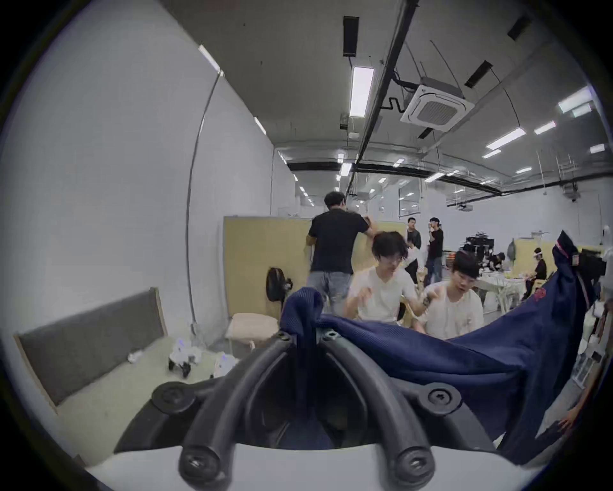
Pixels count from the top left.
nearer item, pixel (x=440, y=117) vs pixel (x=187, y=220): pixel (x=187, y=220)
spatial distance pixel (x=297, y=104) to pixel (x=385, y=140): 3.87 m
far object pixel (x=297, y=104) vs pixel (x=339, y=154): pixel (x=339, y=154)
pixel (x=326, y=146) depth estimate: 6.27 m
